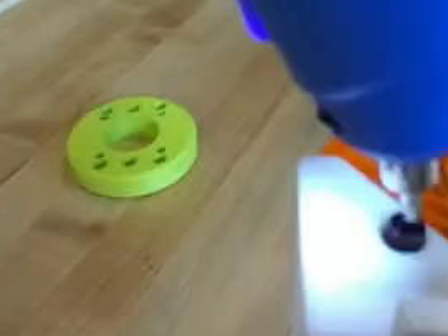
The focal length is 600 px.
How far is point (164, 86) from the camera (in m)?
0.492
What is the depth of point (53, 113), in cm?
46.6
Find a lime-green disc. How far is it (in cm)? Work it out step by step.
Pixel: (133, 139)
Endpoints: (66, 147), (197, 147)
Span in pixels = 197 - 66 = 131 px
Actual span: about 8.8 cm
Distance = focal length * actual span / span in pixels = 600 * 8.8 / 131 = 40.3 cm
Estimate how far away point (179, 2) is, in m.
0.610
